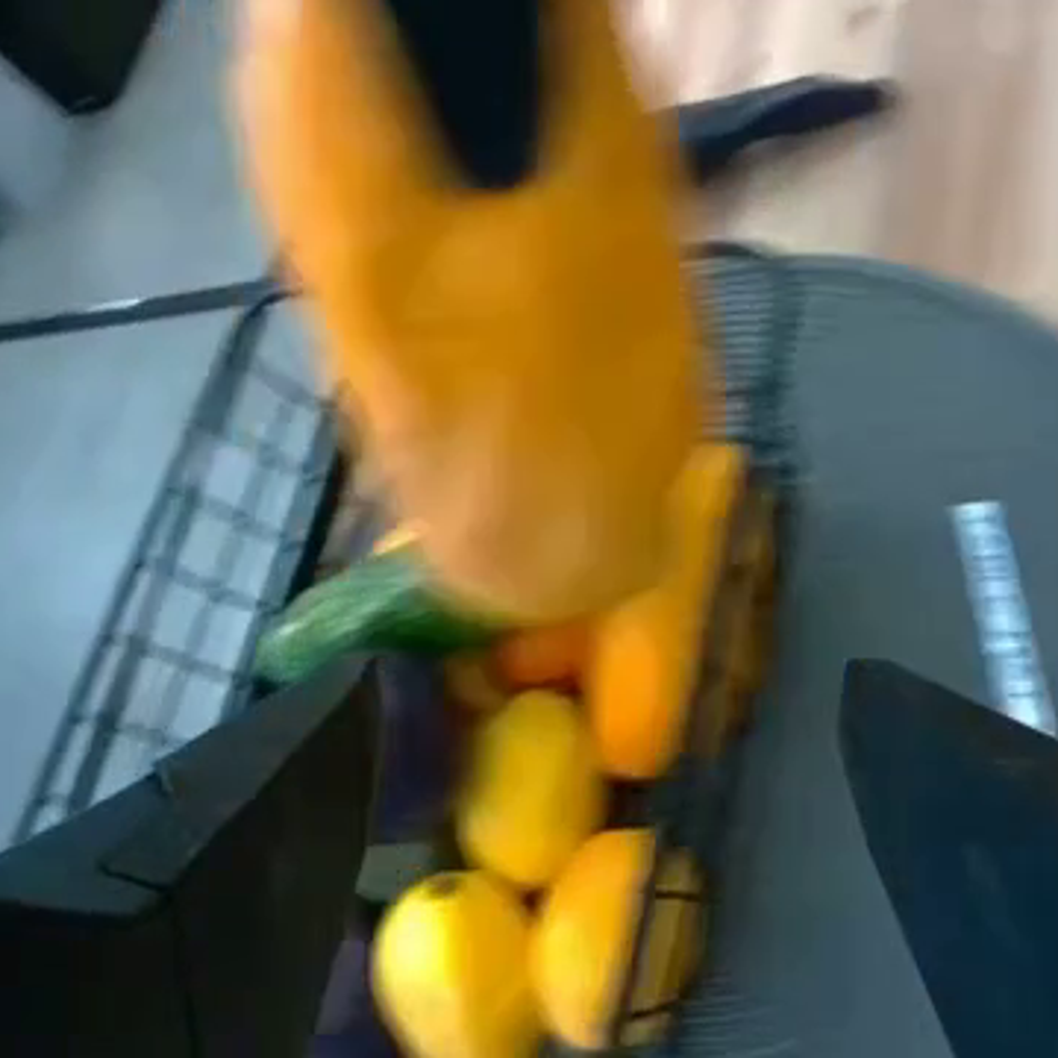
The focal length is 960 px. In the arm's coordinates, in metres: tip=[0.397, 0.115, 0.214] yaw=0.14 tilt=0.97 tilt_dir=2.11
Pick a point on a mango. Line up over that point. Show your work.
Mango: pixel (480, 324)
Spot straight below the gripper: (958, 924)
Gap right in the image ≈ -0.022 m
Gap up in the image ≈ 0.067 m
Image right, in the arm's axes = (cos(yaw), sin(yaw)) = (cos(0.14), sin(0.14)) = (0.990, 0.140)
Image up, in the arm's axes = (-sin(yaw), cos(yaw)) = (-0.140, 0.990)
Move = gap right * image right + gap up * image up = -0.022 * (0.990, 0.140) + 0.067 * (-0.140, 0.990) = (-0.031, 0.063) m
Target = tip + move = (0.397, 0.115) + (-0.031, 0.063) = (0.366, 0.178) m
Distance to move = sqrt((-0.031)^2 + 0.063^2) = 0.070 m
Lined up before the move (within 0.02 m)? 0.070 >= 0.02, so no
